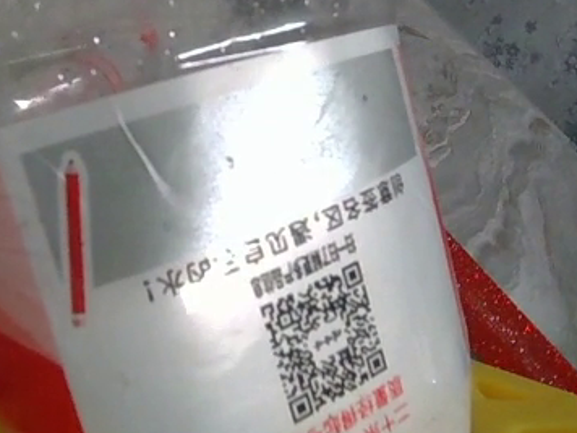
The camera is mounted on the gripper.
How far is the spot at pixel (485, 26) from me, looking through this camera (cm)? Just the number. 64.4
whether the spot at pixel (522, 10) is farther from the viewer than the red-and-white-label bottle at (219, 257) yes
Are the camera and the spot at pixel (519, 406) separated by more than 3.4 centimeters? yes
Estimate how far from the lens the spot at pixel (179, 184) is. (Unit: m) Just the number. 0.050
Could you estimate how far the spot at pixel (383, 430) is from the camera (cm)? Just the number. 6.1
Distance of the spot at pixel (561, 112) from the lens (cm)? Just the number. 65.0
